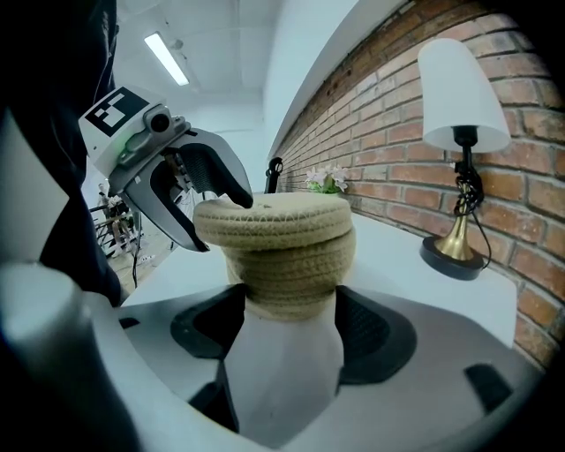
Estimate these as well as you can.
Depth estimate for the spot at x=320, y=130, please. In m, please. Just the number. -> 0.727
How far away from the viewer does the spot at x=271, y=103 sit in m? Just the number. -> 1.463
Can you tell me which is farther away, the spot at x=259, y=155 or the spot at x=192, y=152? -> spot at x=259, y=155
Seen from the camera, which is farther off, the spot at x=252, y=101 or the spot at x=252, y=342? -> spot at x=252, y=101
Give me the depth of the spot at x=182, y=156. In m, please. Just the number. -> 0.114
I need the actual distance from the spot at x=271, y=103 to the spot at x=252, y=101, not the on-screen one. In m, please. Just the number. -> 1.730
